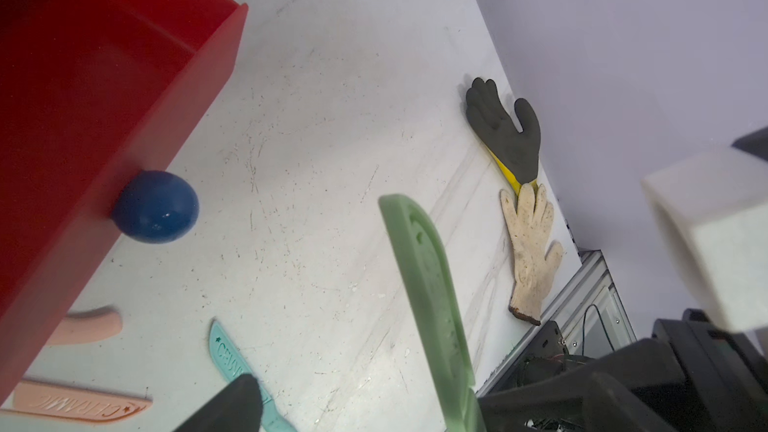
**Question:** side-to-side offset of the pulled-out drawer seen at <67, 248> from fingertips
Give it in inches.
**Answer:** 5.0 to the left

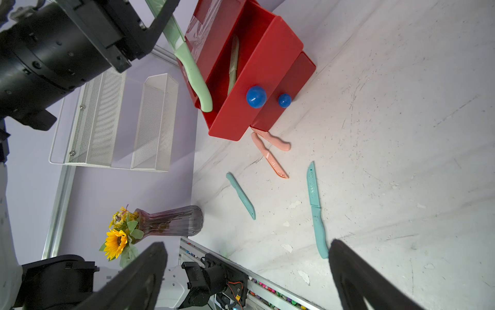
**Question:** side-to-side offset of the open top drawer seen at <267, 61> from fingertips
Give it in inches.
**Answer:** 1.2 to the right

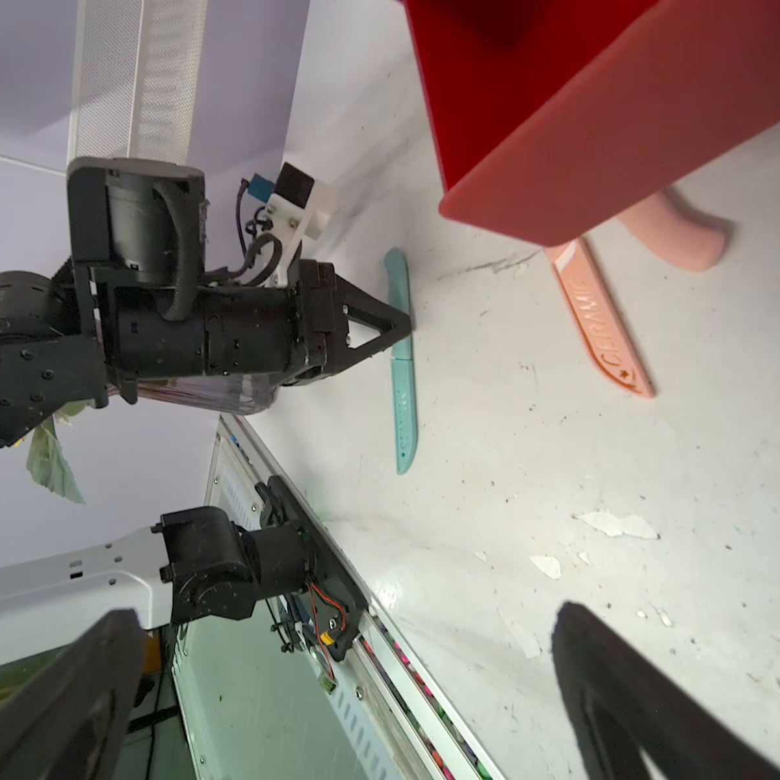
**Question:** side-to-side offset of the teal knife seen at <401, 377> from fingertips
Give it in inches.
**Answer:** 1.9 to the right

